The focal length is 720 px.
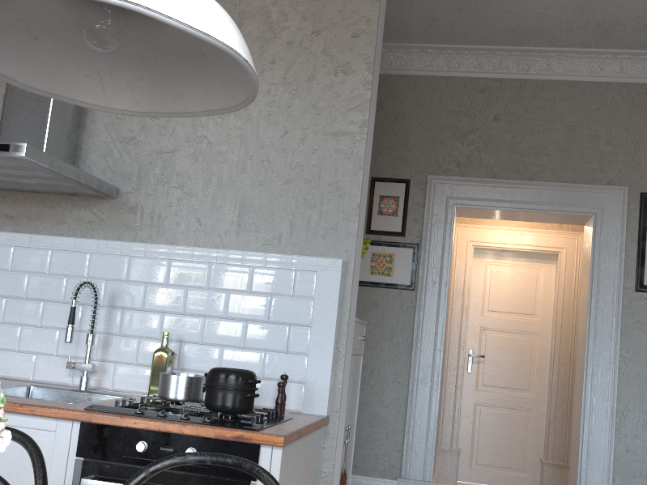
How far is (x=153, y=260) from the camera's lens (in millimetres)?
3209

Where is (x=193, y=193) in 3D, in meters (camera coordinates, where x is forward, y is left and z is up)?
(3.27, 0.58, 0.22)

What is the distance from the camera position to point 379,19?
325 cm

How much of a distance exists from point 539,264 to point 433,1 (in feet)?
10.5

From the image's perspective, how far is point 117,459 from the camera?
2354mm

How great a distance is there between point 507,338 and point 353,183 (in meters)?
4.09

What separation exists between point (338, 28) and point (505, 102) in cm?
218

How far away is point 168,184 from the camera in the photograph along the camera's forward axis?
3298 mm

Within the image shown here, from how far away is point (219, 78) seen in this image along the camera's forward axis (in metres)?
0.98

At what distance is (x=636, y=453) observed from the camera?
4538 mm

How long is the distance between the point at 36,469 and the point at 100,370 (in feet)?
5.86

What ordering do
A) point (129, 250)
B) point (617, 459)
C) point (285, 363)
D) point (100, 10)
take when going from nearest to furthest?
point (100, 10), point (285, 363), point (129, 250), point (617, 459)

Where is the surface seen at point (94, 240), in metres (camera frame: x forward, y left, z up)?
(3.28, 1.03, 0.01)

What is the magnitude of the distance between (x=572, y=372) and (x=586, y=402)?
5.99ft

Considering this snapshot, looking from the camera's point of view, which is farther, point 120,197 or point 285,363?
point 120,197

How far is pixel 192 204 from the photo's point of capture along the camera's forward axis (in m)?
3.26

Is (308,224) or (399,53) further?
(399,53)

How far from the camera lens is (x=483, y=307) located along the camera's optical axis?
679 centimetres

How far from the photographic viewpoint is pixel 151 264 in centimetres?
321

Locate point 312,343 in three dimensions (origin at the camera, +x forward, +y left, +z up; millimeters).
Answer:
(3017, 44, -427)

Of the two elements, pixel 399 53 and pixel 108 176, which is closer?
pixel 108 176

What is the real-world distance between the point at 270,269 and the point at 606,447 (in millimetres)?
2803

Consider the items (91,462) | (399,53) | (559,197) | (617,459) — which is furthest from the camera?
(399,53)
